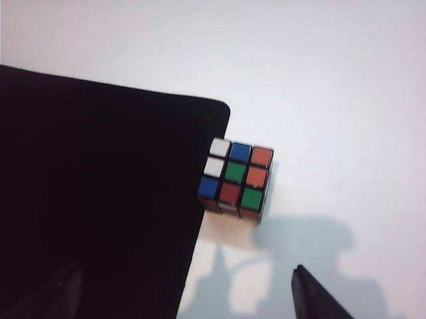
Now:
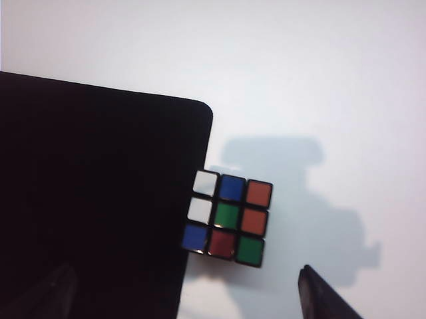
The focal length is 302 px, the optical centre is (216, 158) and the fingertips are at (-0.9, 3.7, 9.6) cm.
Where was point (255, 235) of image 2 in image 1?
[257, 187]
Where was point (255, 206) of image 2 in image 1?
[258, 165]
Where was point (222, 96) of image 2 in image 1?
[235, 98]
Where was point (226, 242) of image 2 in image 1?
[233, 191]
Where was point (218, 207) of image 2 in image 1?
[228, 166]
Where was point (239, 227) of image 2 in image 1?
[245, 180]
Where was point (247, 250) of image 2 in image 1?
[249, 198]
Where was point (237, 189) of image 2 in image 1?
[244, 153]
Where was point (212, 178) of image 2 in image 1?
[225, 144]
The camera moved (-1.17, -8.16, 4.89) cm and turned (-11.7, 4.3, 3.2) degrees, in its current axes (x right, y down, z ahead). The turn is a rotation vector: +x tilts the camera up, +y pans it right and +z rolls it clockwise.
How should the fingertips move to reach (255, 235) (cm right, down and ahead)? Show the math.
Same point in image 1: (257, 187)
Lens distortion: small
With the camera's turn undone = (257, 187) rotated by (11.7, -4.3, -3.2) degrees = (234, 123)
Parallax in y = 123 - 235 = -112 px
Pixels from centre = 123 - 158 = -35 px
Depth = (focal length * move down - pixels from centre * move ahead) / parallax = (302 * (-8.16) - (-35) * 4.89) / (-112) = (-2464.32 - (-171.15)) / (-112) = -2293.17 / (-112) = 20.5 cm
Right of the camera = (x - centre x) * depth / focal length = (255 - 216) * 20.5 / 302 = 2.6 cm
Down from the camera = (y - centre y) * depth / focal length = (235 - 158) * 20.5 / 302 = 5.2 cm
Offset = (right, down, depth) - fingertips = (2.6, 5.2, 20.5) - (-0.9, 3.7, 9.6) = (3.5, 1.5, 10.9) cm
Would the fingertips close on that exact spot? no
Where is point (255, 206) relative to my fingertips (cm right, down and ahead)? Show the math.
Same point in image 1: (258, 165)
Lens distortion: small
With the camera's turn undone = (258, 165) rotated by (11.7, -4.3, -3.2) degrees = (234, 101)
Parallax in y = 101 - 206 = -105 px
Pixels from centre = 101 - 158 = -57 px
Depth = (focal length * move down - pixels from centre * move ahead) / parallax = (302 * (-8.16) - (-57) * 4.89) / (-105) = (-2464.32 - (-278.73)) / (-105) = -2185.59 / (-105) = 20.8 cm
Right of the camera = (x - centre x) * depth / focal length = (255 - 216) * 20.8 / 302 = 2.7 cm
Down from the camera = (y - centre y) * depth / focal length = (206 - 158) * 20.8 / 302 = 3.3 cm
Offset = (right, down, depth) - fingertips = (2.7, 3.3, 20.8) - (-0.9, 3.7, 9.6) = (3.6, -0.4, 11.2) cm
Would the fingertips close on that exact spot? no
